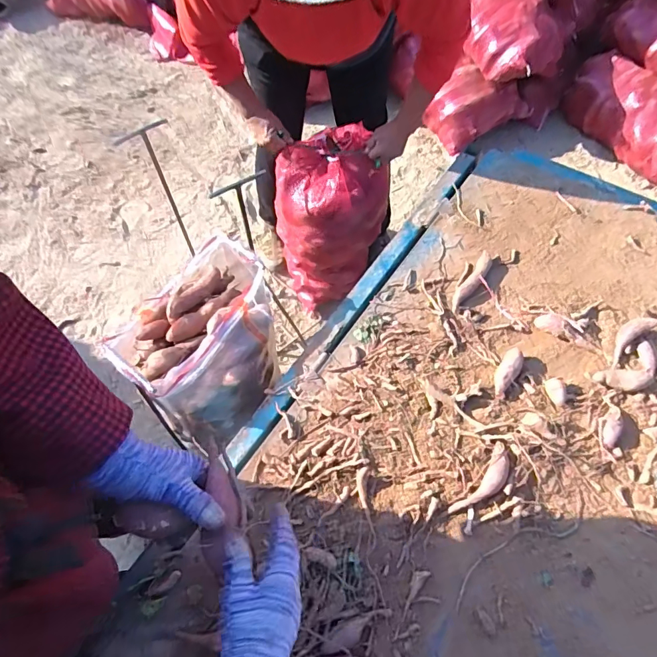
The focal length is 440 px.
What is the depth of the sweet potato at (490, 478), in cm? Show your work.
Edge pixels: (501, 442), (448, 514)
Actual size ≈ 13.8 cm
Size in the image = √((501 - 448)² + (514 - 442)²) = 89 px
Distance from the camera = focal length · actual size / size in the image = 440 · 13.8 / 89 = 68.2 cm
